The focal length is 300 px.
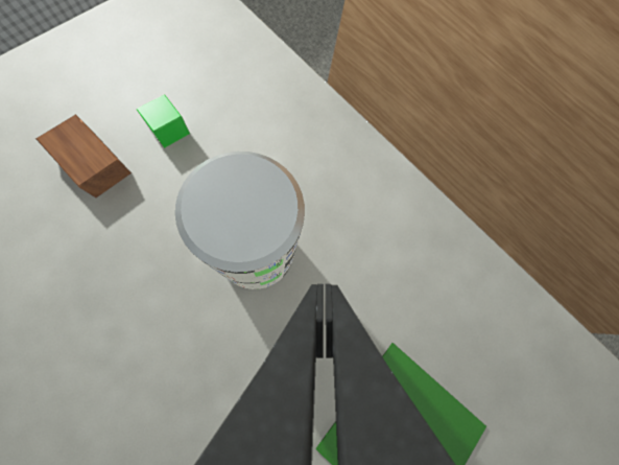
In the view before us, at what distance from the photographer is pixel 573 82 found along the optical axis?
439 millimetres

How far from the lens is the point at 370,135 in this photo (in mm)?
316

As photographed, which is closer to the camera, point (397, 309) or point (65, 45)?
point (397, 309)

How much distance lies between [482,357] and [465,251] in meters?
0.098

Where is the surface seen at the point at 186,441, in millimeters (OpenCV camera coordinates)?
(-92, 157, 231)

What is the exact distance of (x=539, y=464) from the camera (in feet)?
0.823

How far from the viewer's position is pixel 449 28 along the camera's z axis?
0.520 meters

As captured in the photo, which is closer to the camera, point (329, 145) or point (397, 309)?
point (397, 309)

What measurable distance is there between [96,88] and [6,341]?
0.755 ft

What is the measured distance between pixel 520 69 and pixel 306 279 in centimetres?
50.3

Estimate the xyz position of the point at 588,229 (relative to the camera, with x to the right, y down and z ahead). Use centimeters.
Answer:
(54.2, -0.6, 57.5)

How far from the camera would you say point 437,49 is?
0.560 m

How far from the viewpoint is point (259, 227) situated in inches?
6.05

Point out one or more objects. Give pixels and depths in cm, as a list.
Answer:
- block [164, 120]: 26.6 cm
- can [241, 217]: 15.4 cm

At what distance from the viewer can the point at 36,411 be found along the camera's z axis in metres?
0.227

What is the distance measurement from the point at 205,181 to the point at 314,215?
14.3cm

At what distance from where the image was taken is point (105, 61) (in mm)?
306
